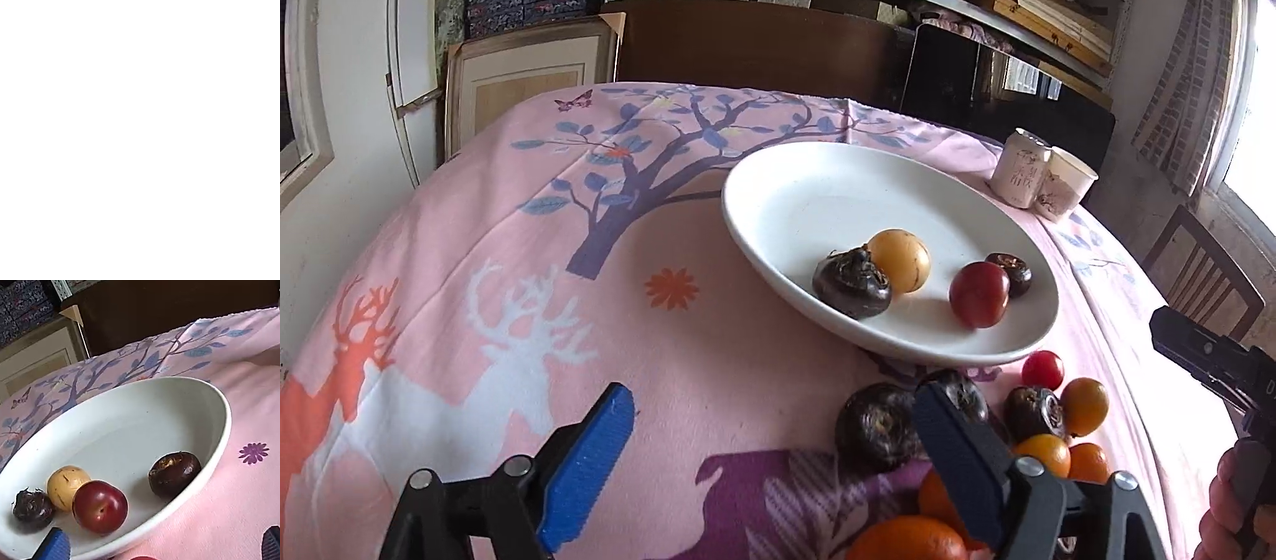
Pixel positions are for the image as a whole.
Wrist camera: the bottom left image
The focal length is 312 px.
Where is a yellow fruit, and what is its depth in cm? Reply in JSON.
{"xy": [64, 483], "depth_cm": 25.5}
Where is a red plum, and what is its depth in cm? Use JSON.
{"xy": [99, 507], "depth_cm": 21.3}
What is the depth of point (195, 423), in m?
0.305
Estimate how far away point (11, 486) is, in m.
0.315
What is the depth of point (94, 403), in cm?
38.9
